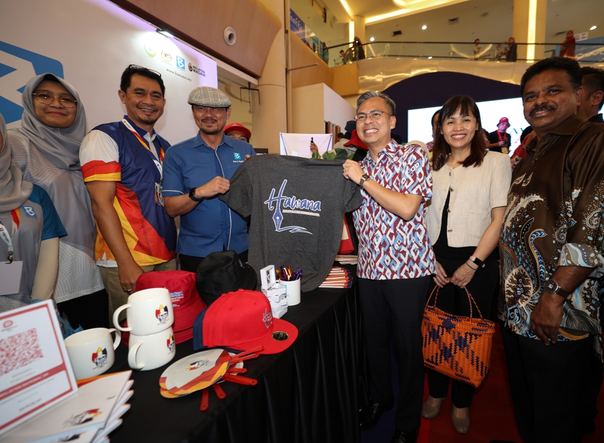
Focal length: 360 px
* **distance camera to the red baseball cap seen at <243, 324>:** 1.11 metres
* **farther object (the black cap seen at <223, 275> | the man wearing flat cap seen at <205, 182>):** The man wearing flat cap
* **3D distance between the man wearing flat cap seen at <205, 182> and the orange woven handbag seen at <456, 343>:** 1.41 metres
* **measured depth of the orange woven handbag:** 1.59 metres
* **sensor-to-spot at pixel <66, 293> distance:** 1.64 metres
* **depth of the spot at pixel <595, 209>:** 1.16 metres
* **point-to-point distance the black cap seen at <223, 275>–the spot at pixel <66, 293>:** 0.91 metres
